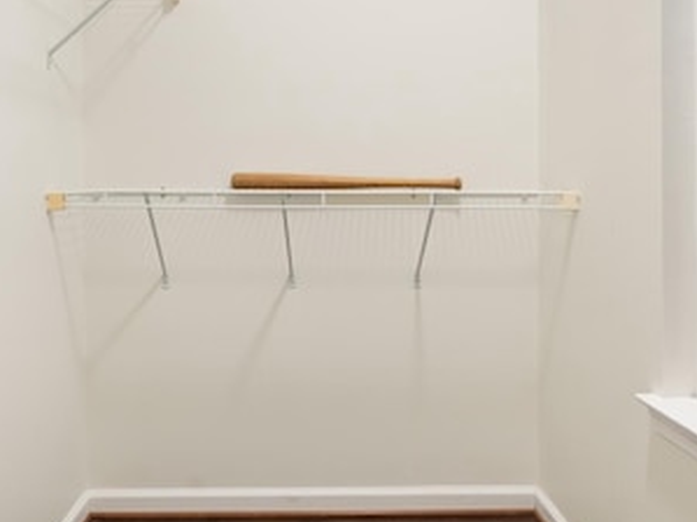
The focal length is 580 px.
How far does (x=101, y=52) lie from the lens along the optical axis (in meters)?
1.84

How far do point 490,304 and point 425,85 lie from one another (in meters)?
0.76

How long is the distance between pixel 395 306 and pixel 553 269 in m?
0.52

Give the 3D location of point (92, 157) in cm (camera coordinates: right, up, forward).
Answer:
(-85, 35, 190)

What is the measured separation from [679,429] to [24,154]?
1.68m

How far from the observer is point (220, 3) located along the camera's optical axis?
1.82m

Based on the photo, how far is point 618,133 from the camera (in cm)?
144

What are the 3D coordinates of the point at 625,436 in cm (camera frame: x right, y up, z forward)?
(67, -41, 147)

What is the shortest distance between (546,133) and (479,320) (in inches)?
25.7

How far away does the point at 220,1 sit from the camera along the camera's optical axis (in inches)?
71.6

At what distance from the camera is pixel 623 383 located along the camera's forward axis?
148cm

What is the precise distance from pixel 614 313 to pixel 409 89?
3.01 ft

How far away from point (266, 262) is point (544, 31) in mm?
1177

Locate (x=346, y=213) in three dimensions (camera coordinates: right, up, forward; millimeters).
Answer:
(-8, 171, 1923)

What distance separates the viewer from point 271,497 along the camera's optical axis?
6.64 ft

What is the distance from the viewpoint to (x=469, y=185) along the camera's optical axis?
192 centimetres

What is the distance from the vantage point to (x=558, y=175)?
1.79 meters

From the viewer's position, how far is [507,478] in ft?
6.75
